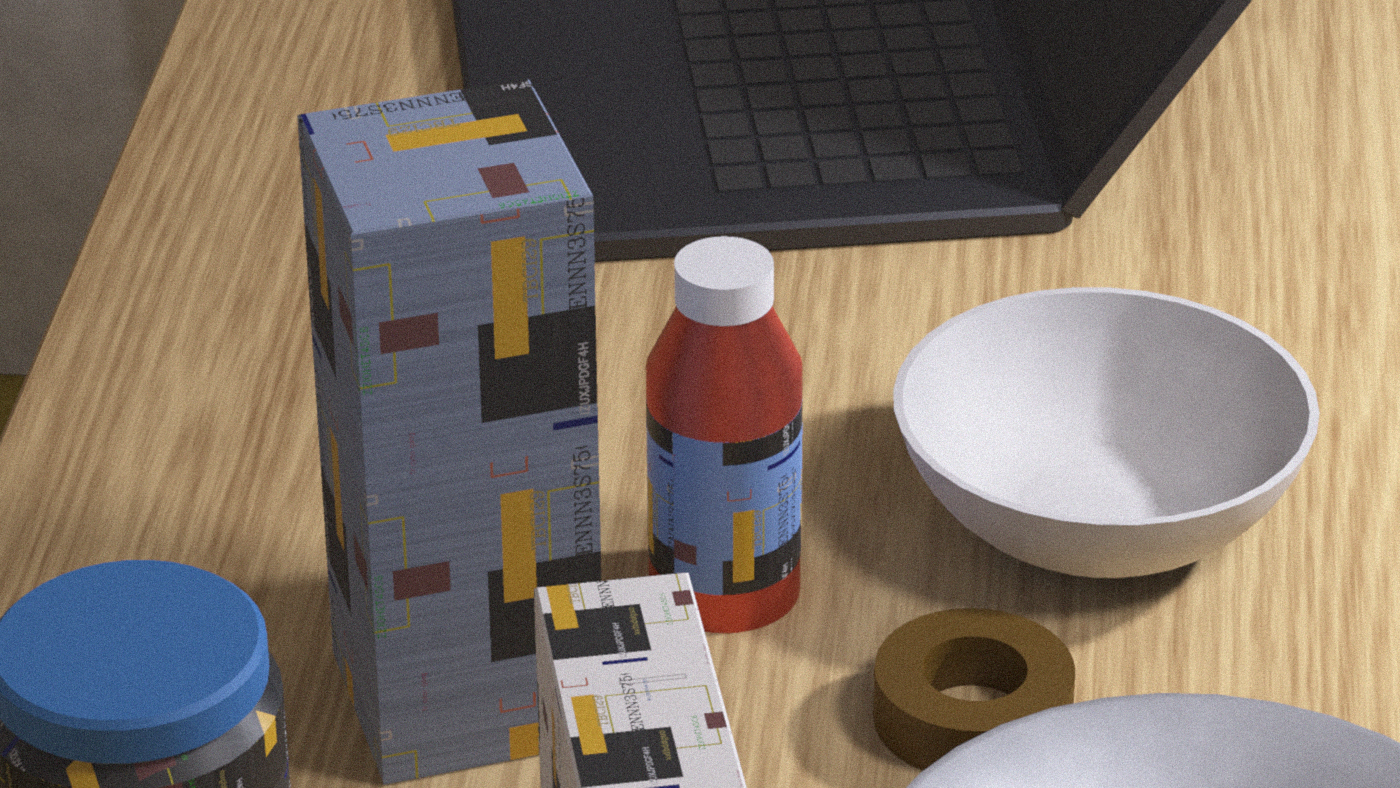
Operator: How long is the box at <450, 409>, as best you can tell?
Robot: 21 centimetres
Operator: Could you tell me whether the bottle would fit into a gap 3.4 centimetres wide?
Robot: No
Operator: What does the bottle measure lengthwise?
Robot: 13 centimetres
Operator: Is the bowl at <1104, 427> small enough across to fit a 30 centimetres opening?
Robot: Yes
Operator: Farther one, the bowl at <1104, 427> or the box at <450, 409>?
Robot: The bowl
